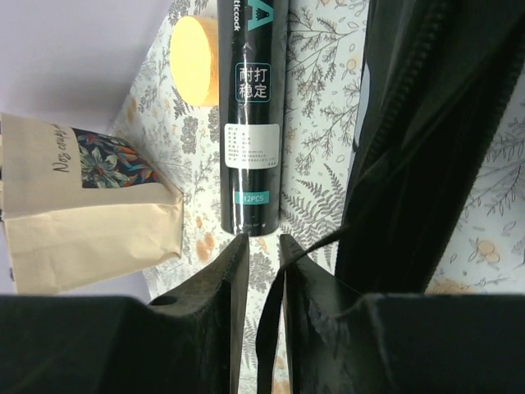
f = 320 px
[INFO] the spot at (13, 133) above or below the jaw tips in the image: Above.
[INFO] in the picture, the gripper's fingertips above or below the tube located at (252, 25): Below.
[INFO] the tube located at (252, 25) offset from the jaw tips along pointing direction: 8.5in.
